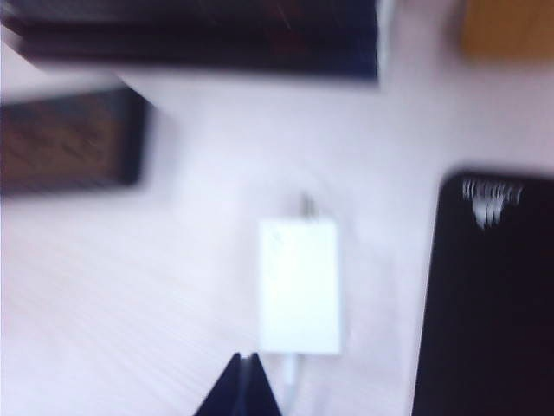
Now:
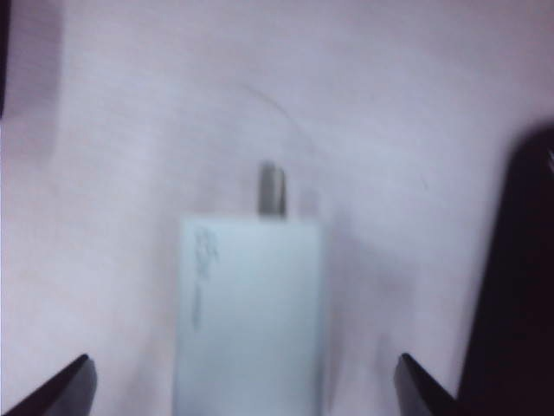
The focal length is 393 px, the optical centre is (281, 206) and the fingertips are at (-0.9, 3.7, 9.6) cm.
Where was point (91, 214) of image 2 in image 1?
[200, 234]
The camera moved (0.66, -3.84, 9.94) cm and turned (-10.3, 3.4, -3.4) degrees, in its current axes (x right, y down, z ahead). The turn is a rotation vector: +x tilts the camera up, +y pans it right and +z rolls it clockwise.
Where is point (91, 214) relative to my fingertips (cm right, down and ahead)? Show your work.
Match in image 1: (200, 234)
Lens distortion: small
With the camera's turn undone = (200, 234) rotated by (10.3, -3.4, 3.4) degrees = (175, 157)
Shift in x = 175 - 91 = 84 px
Pixels from centre = 175 - 281 = -106 px
Depth = (focal length * move right - pixels from centre * move ahead) / shift = (393 * 0.66 - (-106) * 9.94) / 84 = (259.38 - (-1053.64)) / 84 = 1313.02 / 84 = 15.6 cm
Right of the camera = (x - centre x) * depth / focal length = (91 - 281) * 15.6 / 393 = -7.5 cm
Down from the camera = (y - centre y) * depth / focal length = (214 - 206) * 15.6 / 393 = 0.3 cm
Offset = (right, down, depth) - fingertips = (-7.5, 0.3, 15.6) - (-0.9, 3.7, 9.6) = (-6.6, -3.4, 6.0) cm
Would the fingertips close on that exact spot? no
